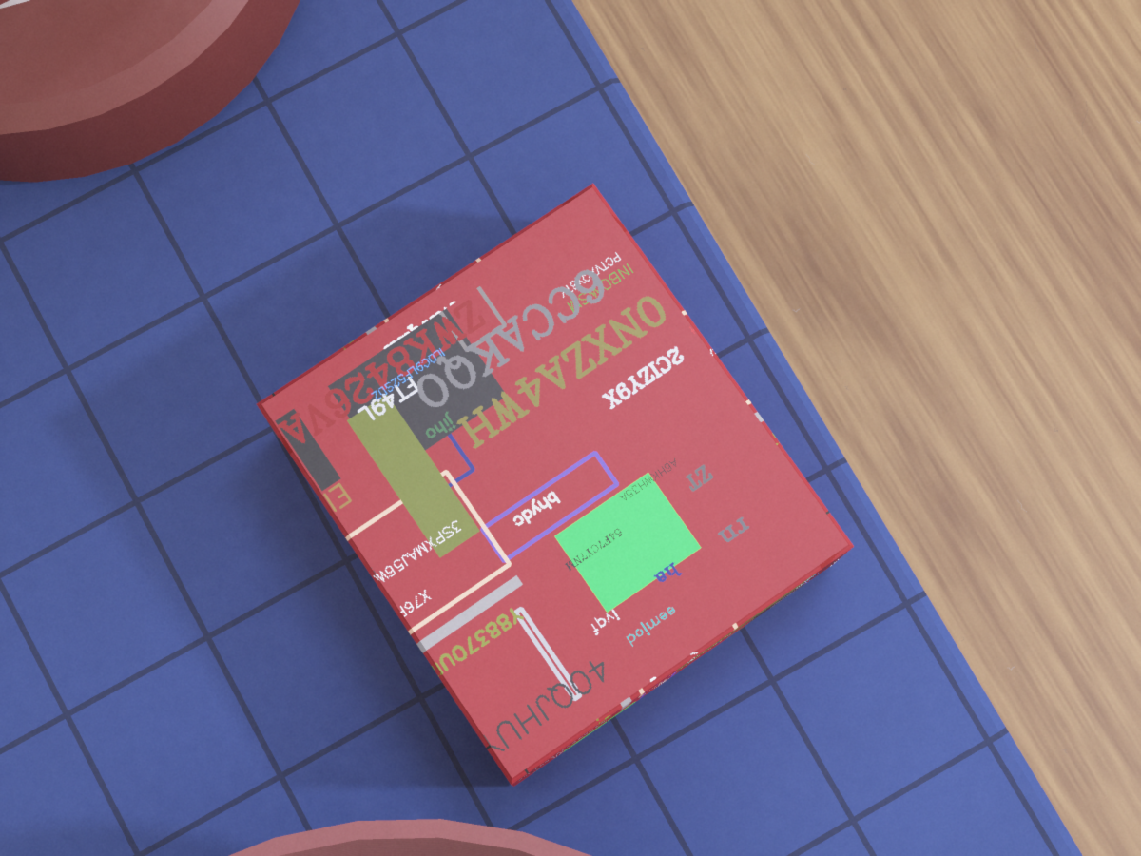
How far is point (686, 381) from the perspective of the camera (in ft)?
1.132

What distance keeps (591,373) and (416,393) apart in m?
0.031

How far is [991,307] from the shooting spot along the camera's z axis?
1.077 m

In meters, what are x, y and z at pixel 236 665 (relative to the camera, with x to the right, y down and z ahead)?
(-0.063, 0.044, 0.363)

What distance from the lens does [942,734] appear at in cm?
36.1

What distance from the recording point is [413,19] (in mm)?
388

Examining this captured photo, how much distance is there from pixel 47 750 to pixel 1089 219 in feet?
2.771

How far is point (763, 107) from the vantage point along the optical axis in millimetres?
1099

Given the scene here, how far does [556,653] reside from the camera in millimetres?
336

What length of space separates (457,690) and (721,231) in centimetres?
77.3

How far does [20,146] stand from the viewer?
35.7cm

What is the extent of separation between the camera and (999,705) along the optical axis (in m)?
1.035

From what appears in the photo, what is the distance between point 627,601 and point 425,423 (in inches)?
1.87

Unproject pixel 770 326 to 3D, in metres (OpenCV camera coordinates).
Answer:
(0.111, -0.056, 1.074)

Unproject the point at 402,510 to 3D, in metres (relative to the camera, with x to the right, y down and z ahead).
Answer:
(-0.030, 0.014, 0.340)

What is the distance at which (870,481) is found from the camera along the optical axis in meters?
1.058

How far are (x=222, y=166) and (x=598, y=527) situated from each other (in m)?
0.109

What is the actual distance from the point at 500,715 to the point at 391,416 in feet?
0.184
